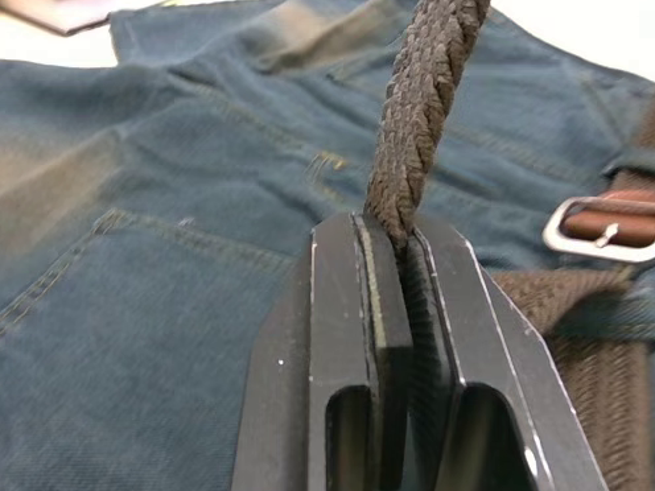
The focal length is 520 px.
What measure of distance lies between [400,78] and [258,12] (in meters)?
0.461

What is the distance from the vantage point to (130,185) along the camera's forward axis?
10.52 inches

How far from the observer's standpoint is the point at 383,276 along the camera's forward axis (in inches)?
2.72

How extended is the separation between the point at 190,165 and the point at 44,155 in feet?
0.298

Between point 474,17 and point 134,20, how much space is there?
48.0 cm

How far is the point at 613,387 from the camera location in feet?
0.493

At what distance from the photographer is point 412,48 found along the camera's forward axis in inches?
3.27

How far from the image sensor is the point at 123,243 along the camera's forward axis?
23.8 centimetres

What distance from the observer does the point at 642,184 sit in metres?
0.233

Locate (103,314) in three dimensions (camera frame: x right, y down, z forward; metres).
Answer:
(-0.089, 0.027, 0.209)

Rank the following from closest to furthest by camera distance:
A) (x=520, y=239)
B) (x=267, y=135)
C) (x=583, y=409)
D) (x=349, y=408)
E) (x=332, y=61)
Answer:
(x=349, y=408)
(x=583, y=409)
(x=520, y=239)
(x=267, y=135)
(x=332, y=61)

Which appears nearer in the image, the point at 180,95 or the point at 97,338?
the point at 97,338

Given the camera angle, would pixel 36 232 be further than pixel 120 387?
Yes

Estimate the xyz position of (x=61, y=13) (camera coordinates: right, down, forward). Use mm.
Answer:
(-244, -212, 473)

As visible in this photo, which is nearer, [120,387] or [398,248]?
[398,248]

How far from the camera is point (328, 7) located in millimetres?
495

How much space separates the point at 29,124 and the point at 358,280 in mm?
330

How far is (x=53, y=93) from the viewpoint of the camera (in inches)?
13.45

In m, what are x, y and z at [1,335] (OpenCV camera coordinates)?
(-0.126, 0.035, 0.206)

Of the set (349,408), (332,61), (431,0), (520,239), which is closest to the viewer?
(349,408)

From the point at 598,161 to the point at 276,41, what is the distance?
0.252 metres

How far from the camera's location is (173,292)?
0.708ft

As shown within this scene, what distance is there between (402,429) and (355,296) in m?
0.018
